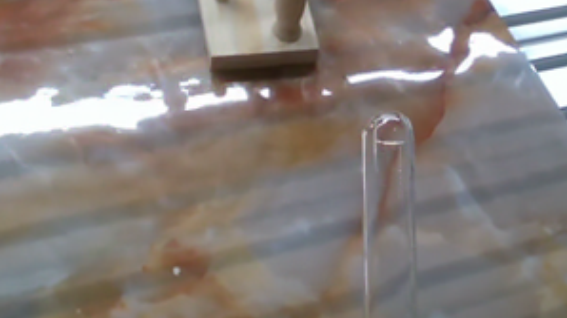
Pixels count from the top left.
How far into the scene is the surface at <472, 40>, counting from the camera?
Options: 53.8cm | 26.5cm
53.8cm
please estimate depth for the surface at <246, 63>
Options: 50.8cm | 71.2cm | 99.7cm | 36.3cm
50.8cm
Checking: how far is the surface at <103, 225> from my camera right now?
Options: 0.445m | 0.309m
0.445m
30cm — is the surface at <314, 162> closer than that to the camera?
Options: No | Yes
No
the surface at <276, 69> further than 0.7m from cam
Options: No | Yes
No
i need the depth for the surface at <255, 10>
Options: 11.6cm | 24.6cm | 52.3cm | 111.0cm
52.3cm
